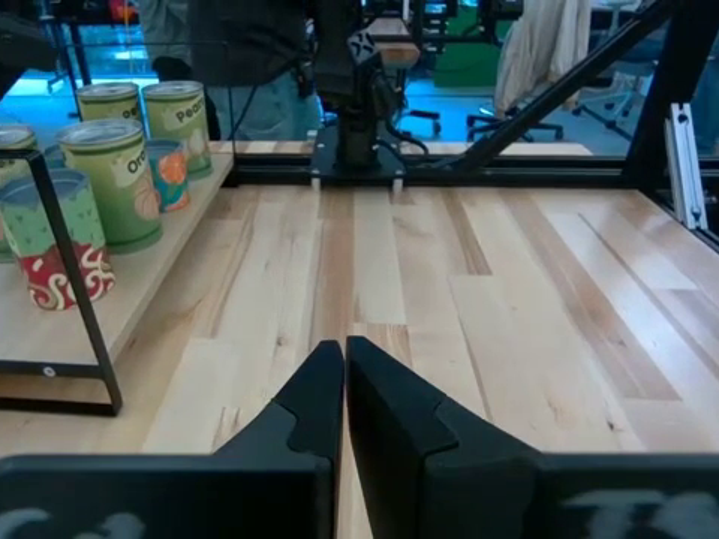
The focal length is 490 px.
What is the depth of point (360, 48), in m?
0.57
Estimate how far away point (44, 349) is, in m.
0.32
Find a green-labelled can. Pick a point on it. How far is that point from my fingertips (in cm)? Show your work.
Where the fingertips would meet: at (340, 359), depth ≈ 11.0 cm
Green-labelled can: at (108, 98), depth ≈ 48.1 cm
Ahead = object depth − fingertip depth = 48.1 − 11.0 = 37.1 cm
Right of the fingertips ≈ -19.6 cm
Down from the fingertips ≈ -19.4 cm
Total distance = √(ahead² + right² + down²) = √(37.1² + (-19.6)² + (-19.4)²) = 46.2 cm
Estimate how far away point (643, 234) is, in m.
0.53
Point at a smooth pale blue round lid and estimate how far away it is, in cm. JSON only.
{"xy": [15, 193], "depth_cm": 32.2}
